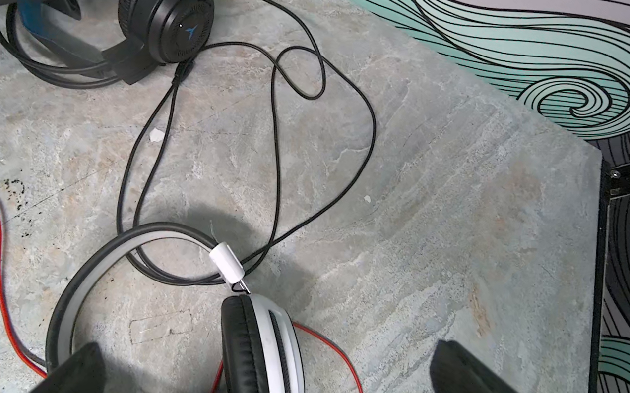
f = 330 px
How far back from the lens is pixel (353, 241)? Report lengths in cm.
Answer: Close to 39.1 centimetres.
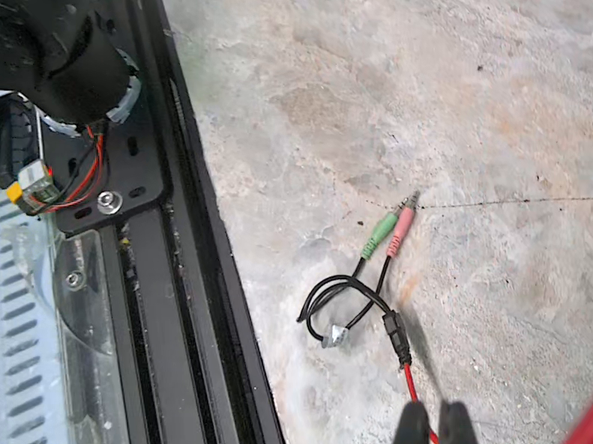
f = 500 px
How far back from the lens is pixel (591, 383)? Report lengths in cm.
Answer: Close to 29.3 centimetres.
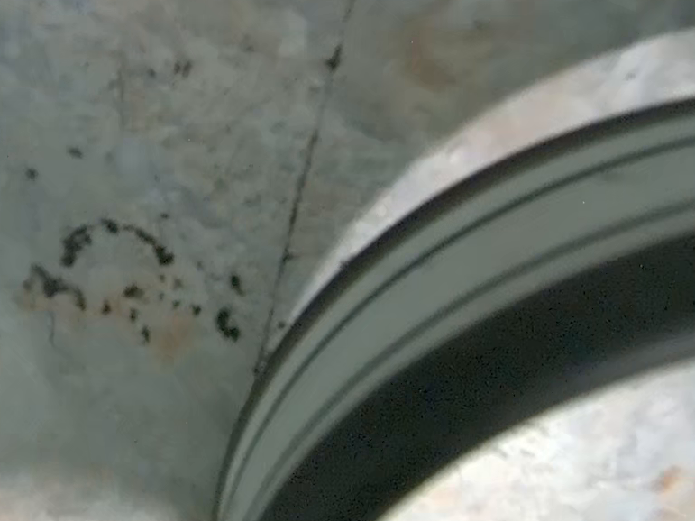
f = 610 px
How far back from the lens is pixel (598, 513)? Report lengths in cm.
Answer: Close to 11.6 centimetres.
